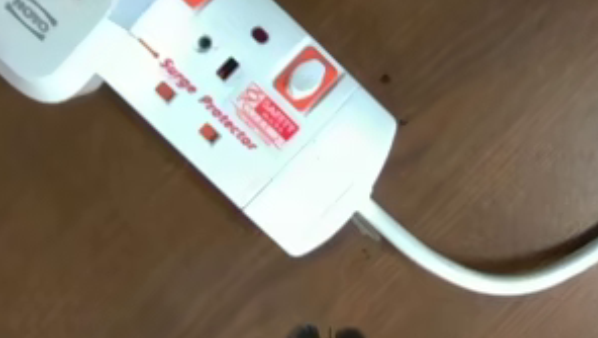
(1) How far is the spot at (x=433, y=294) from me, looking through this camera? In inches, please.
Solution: Approx. 11.1 in
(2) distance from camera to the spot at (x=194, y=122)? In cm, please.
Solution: Approx. 24.8 cm
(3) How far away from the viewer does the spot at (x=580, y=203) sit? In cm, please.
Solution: Approx. 27.4 cm
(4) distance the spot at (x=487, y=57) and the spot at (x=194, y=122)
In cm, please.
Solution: Approx. 12.2 cm
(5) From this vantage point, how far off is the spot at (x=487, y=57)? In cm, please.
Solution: Approx. 26.6 cm
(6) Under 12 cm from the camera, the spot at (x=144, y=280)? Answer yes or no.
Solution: No
